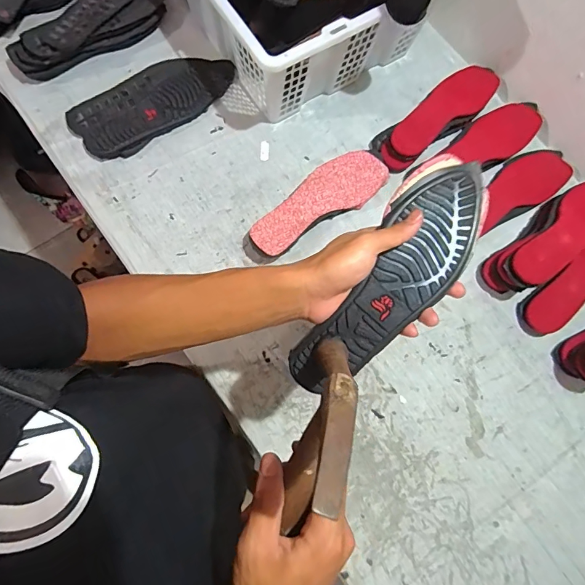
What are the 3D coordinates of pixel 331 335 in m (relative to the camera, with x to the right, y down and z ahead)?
(0.035, 0.038, 0.366)

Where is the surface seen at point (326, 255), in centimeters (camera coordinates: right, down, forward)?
(2.7, -3.0, 33.5)

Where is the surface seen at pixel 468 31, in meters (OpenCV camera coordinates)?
(0.303, -0.450, 0.711)

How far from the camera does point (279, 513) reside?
276 millimetres

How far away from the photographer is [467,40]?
718 millimetres

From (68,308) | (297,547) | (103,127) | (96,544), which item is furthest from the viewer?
(103,127)

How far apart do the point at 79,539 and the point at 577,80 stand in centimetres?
78.8

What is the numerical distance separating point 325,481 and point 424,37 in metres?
0.77

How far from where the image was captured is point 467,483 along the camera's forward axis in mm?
564

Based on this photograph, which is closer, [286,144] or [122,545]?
[122,545]

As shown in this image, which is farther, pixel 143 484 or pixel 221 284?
pixel 221 284

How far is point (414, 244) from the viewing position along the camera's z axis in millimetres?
358

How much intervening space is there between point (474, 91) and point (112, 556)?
0.77m

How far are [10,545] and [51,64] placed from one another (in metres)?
0.71

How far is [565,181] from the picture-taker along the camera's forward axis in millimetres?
669

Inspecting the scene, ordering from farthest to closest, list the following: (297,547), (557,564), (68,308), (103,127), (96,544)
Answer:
(103,127) → (557,564) → (68,308) → (297,547) → (96,544)

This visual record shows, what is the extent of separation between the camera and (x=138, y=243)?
0.61 m

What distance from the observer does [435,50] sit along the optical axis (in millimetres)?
719

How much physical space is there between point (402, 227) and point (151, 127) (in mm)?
481

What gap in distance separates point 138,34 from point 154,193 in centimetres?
29.2

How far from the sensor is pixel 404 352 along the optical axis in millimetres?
604

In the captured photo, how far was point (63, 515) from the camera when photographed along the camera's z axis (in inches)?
7.75

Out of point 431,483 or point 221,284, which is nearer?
point 221,284
